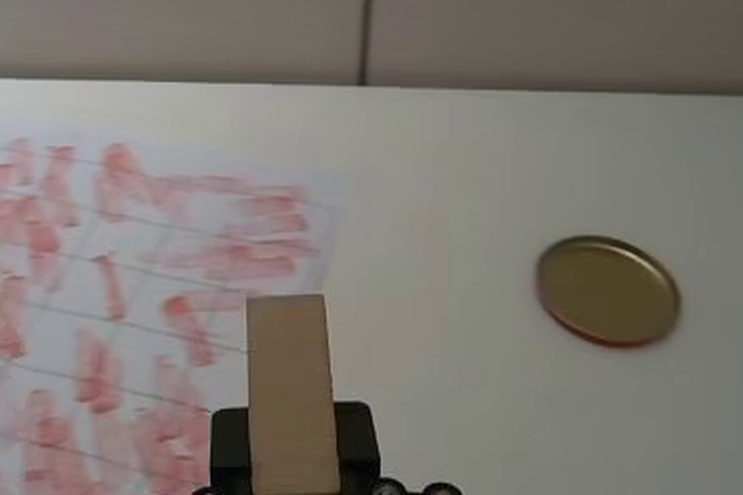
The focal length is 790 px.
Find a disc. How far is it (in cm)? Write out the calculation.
Position in the image: (605, 289)
Endpoints: (535, 273), (681, 310)
Size in pixels = sqrt((681 - 535)**2 + (310 - 273)**2) = 151 px
Actual size ~ 6.9 cm
Distance from the camera = focal length * actual size / size in pixels = 790 * 6.9 / 151 = 36.1 cm
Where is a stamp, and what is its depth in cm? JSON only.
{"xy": [289, 395], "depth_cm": 16.7}
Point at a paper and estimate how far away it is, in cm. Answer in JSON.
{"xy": [33, 369], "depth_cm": 34.7}
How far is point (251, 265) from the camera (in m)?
0.388
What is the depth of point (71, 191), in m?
0.424
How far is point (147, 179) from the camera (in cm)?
43.0
